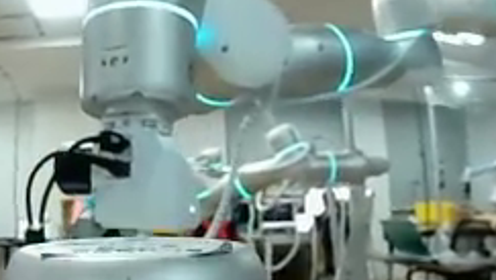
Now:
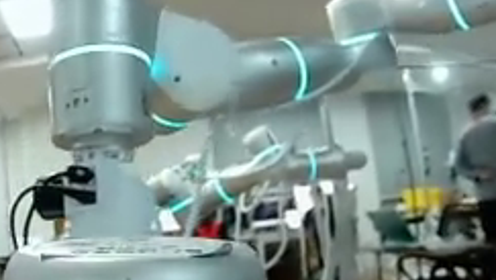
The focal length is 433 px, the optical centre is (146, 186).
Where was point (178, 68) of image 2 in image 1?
[226, 38]
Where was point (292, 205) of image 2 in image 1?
[303, 209]
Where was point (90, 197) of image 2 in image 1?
[123, 168]
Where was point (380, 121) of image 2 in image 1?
[398, 131]
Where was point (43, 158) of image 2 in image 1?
[56, 141]
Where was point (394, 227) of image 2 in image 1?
[408, 239]
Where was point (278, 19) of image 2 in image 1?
[304, 18]
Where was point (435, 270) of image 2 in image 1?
out of view
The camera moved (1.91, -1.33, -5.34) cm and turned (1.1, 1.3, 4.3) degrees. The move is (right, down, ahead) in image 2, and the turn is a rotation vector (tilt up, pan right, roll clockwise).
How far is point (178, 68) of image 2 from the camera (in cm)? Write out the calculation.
Match in image 1: (226, 38)
Lens distortion: too large to triangulate
Depth ≈ 41.9 cm
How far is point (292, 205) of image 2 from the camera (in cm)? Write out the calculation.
Match in image 1: (303, 209)
Lens distortion: too large to triangulate
Depth ≈ 456.4 cm
